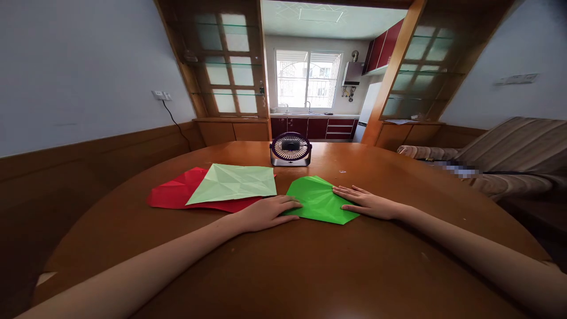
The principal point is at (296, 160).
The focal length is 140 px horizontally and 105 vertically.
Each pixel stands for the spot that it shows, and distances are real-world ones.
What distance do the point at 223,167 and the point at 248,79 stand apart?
1764 mm

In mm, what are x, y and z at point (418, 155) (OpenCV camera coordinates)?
(1291, -65, 1493)

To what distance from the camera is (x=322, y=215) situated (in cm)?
31.8

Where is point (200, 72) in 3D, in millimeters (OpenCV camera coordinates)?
(-1077, -1311, 1578)

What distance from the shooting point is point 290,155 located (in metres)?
0.56

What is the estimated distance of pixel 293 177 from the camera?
48.6 cm

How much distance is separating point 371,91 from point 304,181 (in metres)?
2.94

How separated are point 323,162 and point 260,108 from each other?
1709mm

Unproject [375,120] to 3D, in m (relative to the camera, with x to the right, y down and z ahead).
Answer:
(1.065, -0.706, 1.897)

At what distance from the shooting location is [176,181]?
43.9 cm

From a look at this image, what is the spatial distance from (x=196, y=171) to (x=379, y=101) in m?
2.19

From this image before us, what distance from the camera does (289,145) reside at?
554 mm

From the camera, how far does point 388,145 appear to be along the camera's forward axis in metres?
1.93

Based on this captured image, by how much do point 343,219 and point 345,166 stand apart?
12.88 inches

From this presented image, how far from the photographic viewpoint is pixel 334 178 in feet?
1.62

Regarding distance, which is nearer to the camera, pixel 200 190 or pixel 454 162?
pixel 200 190

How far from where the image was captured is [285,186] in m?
0.43

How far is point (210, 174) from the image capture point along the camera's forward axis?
44.8 cm

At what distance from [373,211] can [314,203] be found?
0.437 feet
